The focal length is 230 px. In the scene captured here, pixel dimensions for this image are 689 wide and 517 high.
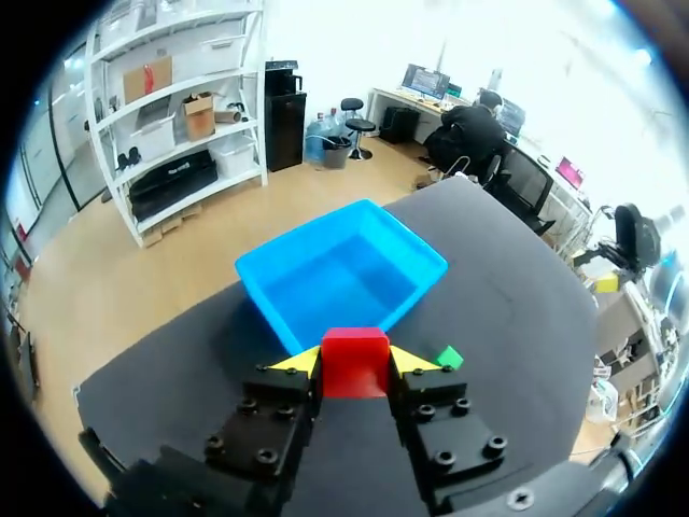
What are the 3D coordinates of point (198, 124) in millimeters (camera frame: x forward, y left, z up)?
(889, 901, 804)

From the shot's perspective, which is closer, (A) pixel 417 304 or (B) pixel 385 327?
(B) pixel 385 327

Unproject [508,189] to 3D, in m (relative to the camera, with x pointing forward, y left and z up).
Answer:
(1.294, -1.106, 0.537)

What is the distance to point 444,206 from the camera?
51.7 cm

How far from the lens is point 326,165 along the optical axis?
74.96 inches

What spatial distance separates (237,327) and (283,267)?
0.347 feet

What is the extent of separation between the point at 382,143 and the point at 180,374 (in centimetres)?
289.7

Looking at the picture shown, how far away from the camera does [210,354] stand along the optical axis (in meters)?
0.23

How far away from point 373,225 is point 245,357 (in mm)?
271

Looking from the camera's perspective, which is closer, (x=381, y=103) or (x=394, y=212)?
(x=394, y=212)

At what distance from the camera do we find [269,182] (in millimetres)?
1660

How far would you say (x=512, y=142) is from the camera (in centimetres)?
171.7

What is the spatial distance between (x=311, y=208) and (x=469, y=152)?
1.27 m

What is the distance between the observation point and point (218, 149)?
4.171ft

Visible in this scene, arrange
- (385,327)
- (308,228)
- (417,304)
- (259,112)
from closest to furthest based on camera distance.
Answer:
(385,327)
(308,228)
(417,304)
(259,112)

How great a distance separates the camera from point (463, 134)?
1.33m

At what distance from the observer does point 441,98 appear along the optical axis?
6.570ft

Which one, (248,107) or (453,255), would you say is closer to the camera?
(453,255)

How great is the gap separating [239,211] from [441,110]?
2.14m

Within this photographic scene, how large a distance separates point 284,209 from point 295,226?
0.652ft

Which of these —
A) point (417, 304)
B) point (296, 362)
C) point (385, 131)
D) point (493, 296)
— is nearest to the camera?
point (296, 362)

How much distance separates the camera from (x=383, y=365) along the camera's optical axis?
3.84 inches

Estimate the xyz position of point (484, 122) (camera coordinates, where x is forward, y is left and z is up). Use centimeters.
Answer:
(120.9, -94.6, 102.8)
